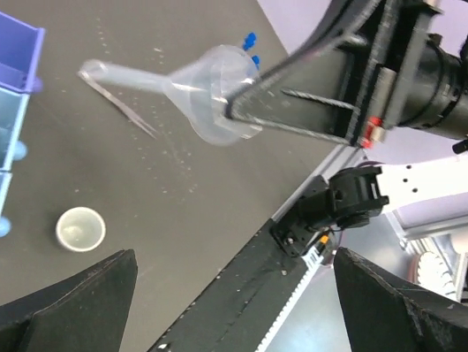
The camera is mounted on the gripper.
(1) how far to the funnel from the fingertips
a. 114 mm b. 59 mm
Solution: a. 114 mm
(2) gripper has to go left to reach the small white cup?
a. No b. Yes
Solution: b. Yes
(3) The small white cup: still ahead of the fingertips after they advance 330 mm in the direction they face?
a. No b. Yes
Solution: a. No
